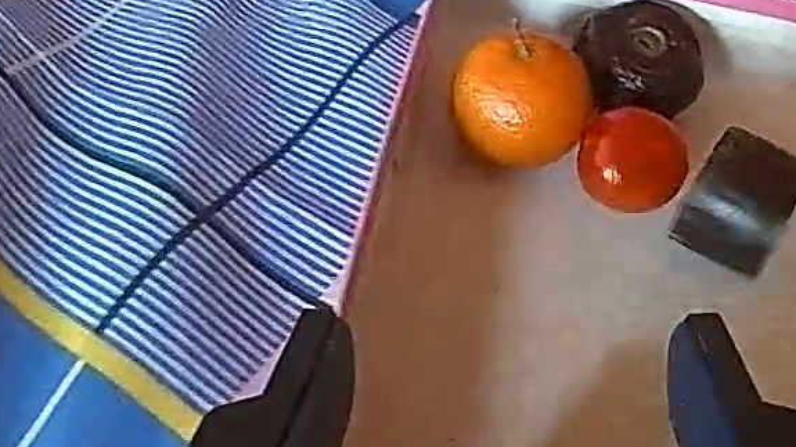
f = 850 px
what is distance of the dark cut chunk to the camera The dark cut chunk sits about 20.5 cm away.
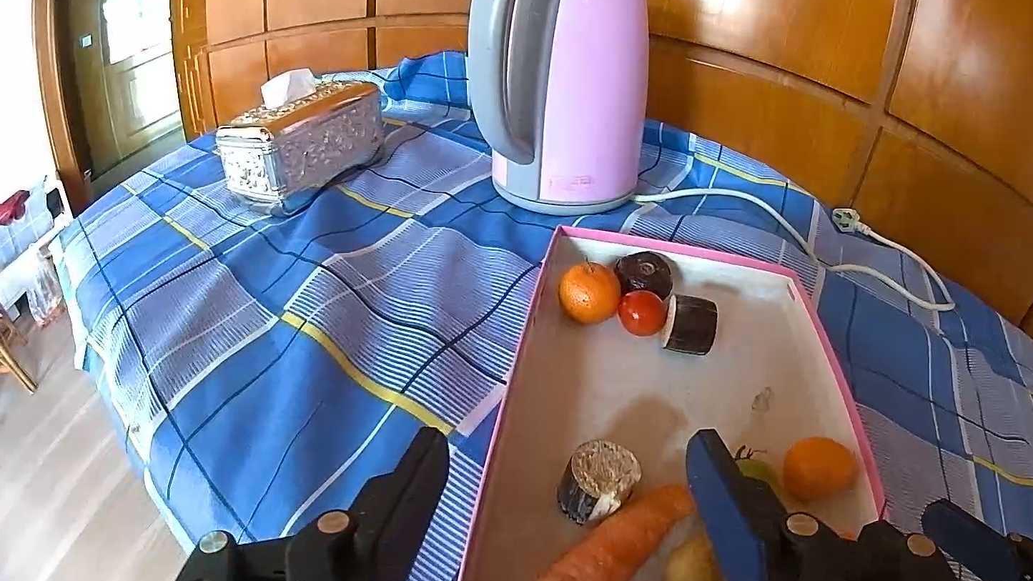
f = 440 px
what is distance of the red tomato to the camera The red tomato sits about 25.5 cm away.
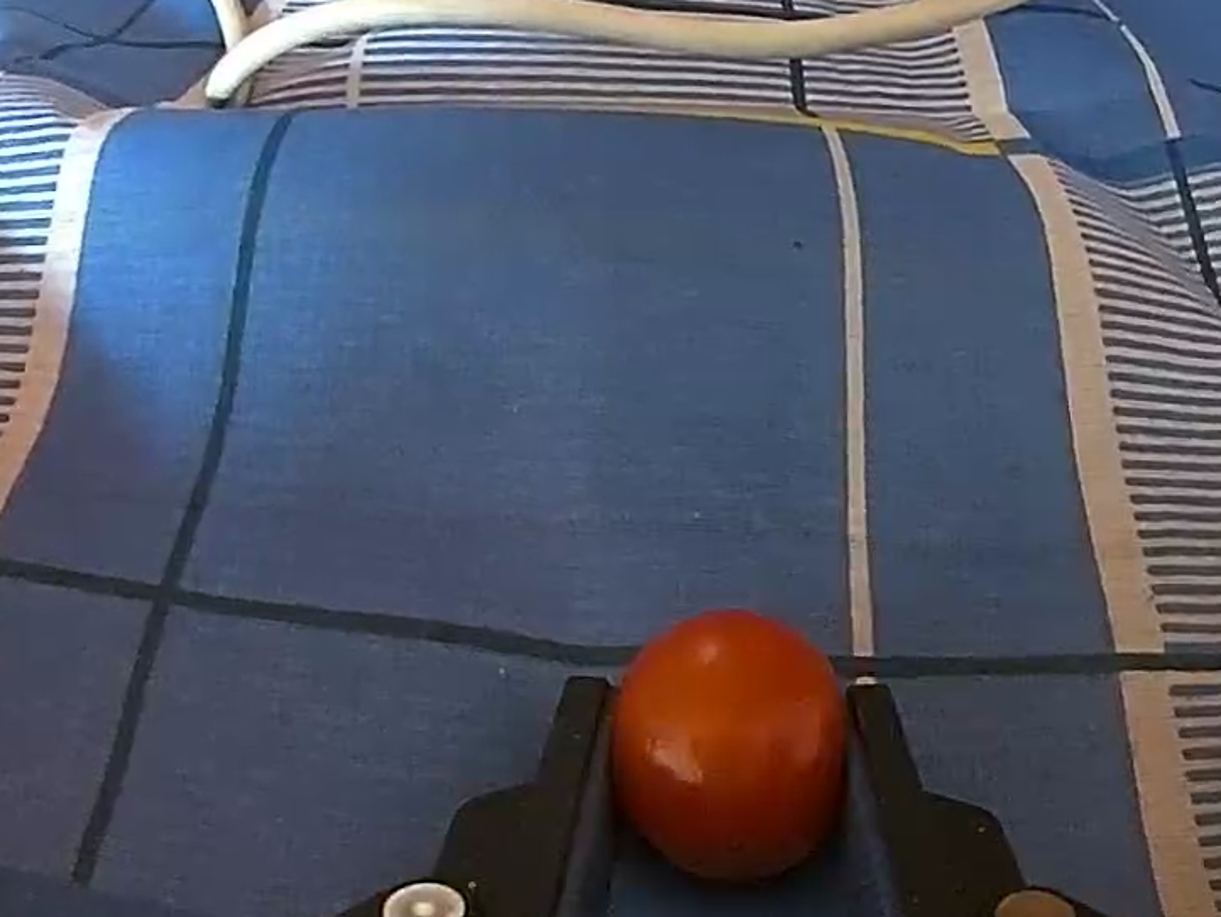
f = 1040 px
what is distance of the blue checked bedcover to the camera The blue checked bedcover sits about 15.2 cm away.
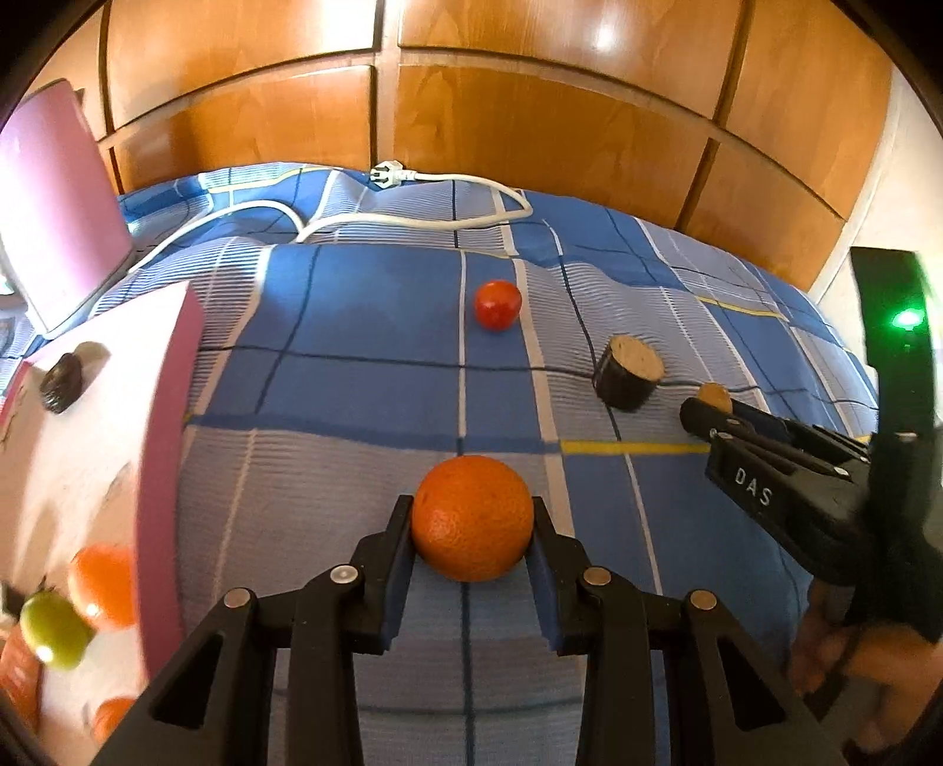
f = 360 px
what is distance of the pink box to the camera The pink box sits about 11.1 cm away.
